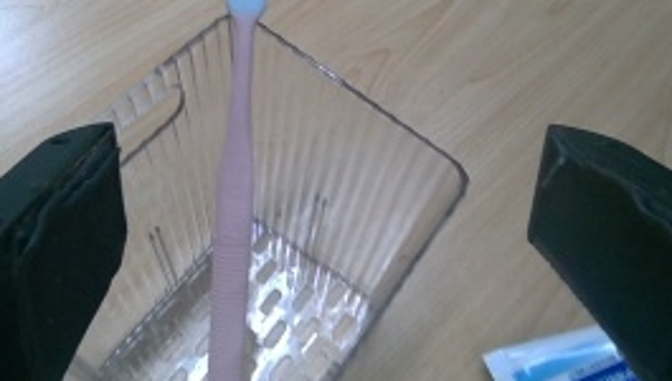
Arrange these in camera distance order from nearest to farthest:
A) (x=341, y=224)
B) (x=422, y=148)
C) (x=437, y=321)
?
(x=422, y=148), (x=341, y=224), (x=437, y=321)

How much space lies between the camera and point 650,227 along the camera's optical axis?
0.261ft

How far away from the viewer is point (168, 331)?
0.226 meters

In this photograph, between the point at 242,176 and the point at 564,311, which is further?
the point at 564,311

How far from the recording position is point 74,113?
28.1 centimetres

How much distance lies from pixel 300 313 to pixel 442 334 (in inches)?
2.44

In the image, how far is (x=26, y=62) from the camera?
29.4 centimetres

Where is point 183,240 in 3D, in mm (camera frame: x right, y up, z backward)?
(-62, -20, -220)

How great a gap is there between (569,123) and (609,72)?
55 millimetres

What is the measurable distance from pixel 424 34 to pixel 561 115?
9.4cm

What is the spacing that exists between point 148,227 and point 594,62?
0.945 feet

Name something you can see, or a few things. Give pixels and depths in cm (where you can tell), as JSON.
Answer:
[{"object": "clear holder", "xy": [366, 194]}, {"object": "toothbrush", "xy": [232, 204], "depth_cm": 17.3}]

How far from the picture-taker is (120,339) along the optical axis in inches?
8.60

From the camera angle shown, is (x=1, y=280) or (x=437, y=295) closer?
(x=1, y=280)

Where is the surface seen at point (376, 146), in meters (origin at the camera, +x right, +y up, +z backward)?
(0.012, 0.014, -0.171)

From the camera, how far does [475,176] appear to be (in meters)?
0.291

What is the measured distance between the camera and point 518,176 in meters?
0.294

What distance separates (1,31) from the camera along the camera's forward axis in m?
0.303
